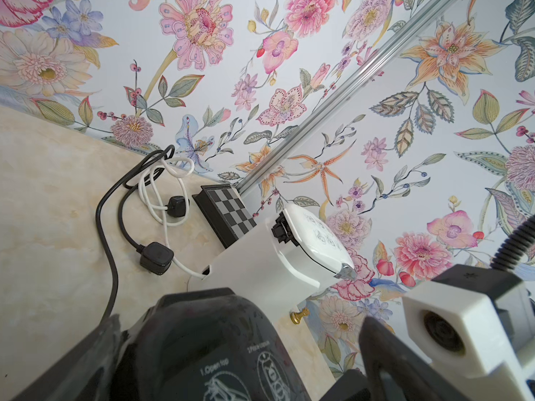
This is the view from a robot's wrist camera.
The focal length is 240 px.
Prompt: Lateral offset direction of the black plug located at (176,202) relative to the TCP: left or right?
Response: Left

Prompt: Could you tell me how far to the left or right the white machine located at (289,258) is from the fingers? No need to be exact.
Response: Right by 7 cm

Prompt: How far does the TCP still need to travel forward to reach the level of the white machine located at (289,258)? No need to be exact.
Response: 20 cm

